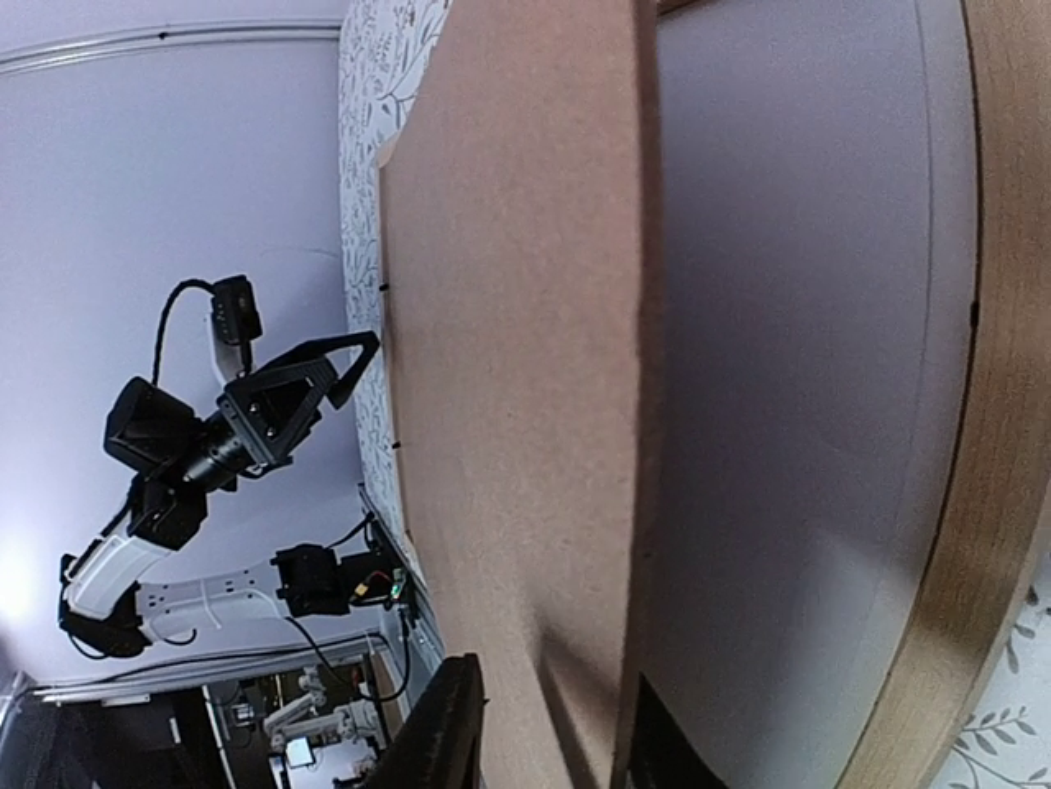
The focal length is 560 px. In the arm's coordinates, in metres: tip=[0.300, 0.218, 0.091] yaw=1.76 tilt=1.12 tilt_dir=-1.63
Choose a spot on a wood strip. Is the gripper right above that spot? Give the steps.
Wood strip: pixel (991, 541)
Going straight down, the gripper lands at: (556, 671)
Gap right in the image: about 0.044 m
Gap up in the image: about 0.019 m
Image right, in the arm's axes = (cos(yaw), sin(yaw)) = (cos(1.76), sin(1.76)) = (-0.188, 0.982)
Image up, in the arm's axes = (-sin(yaw), cos(yaw)) = (-0.982, -0.188)
Move = gap right * image right + gap up * image up = 0.044 * (-0.188, 0.982) + 0.019 * (-0.982, -0.188) = (-0.027, 0.040) m
Goal = tip + move = (0.300, 0.218) + (-0.027, 0.040) = (0.273, 0.258) m
Length of the move = sqrt((-0.027)^2 + 0.040^2) = 0.048 m
Lined up (within 0.02 m)? 0.048 >= 0.02, so no
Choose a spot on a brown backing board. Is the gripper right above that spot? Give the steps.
Brown backing board: pixel (519, 184)
Going straight down, the gripper lands at: (556, 671)
Gap right in the image: about -0.018 m
Gap up in the image: about 0.087 m
Image right, in the arm's axes = (cos(yaw), sin(yaw)) = (cos(1.76), sin(1.76)) = (-0.188, 0.982)
Image up, in the arm's axes = (-sin(yaw), cos(yaw)) = (-0.982, -0.188)
Move = gap right * image right + gap up * image up = -0.018 * (-0.188, 0.982) + 0.087 * (-0.982, -0.188) = (-0.082, -0.034) m
Goal = tip + move = (0.300, 0.218) + (-0.082, -0.034) = (0.218, 0.184) m
Length of the move = sqrt((-0.082)^2 + (-0.034)^2) = 0.089 m
Lined up (within 0.02 m)? 0.089 >= 0.02, so no
